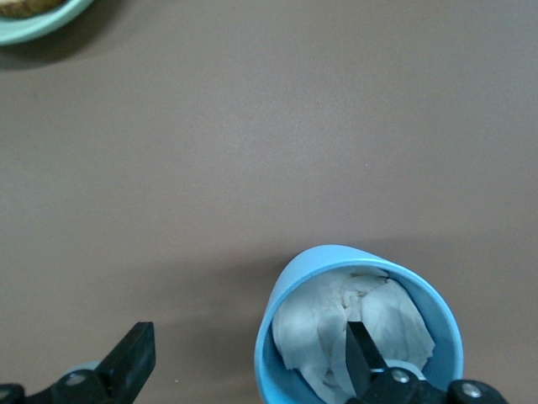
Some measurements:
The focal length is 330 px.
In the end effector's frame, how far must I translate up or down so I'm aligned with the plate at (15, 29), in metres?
Up by 0.167 metres.
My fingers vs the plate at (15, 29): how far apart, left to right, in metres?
Left by 0.149 metres.
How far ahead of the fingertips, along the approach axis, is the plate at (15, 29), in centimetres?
5.2 centimetres.
